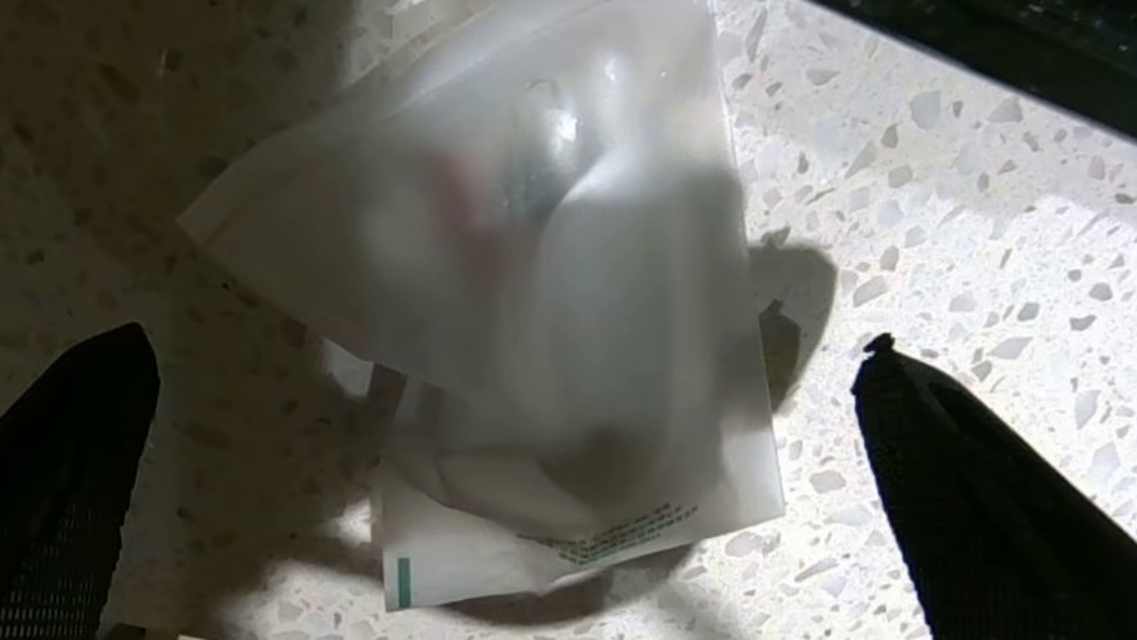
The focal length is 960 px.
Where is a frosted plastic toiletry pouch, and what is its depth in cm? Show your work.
Location: (540, 319)
Endpoints: (415, 6), (597, 571)
Size in pixels = √((597 − 415)² + (571 − 6)²) = 594 px
Physical size ≈ 8.3 cm
Distance from the camera = focal length × physical size / size in pixels = 960 × 8.3 / 594 = 13.4 cm
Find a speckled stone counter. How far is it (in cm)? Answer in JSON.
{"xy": [1035, 261], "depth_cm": 13.9}
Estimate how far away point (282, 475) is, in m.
0.153
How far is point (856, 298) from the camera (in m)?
0.141
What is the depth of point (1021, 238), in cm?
13.7
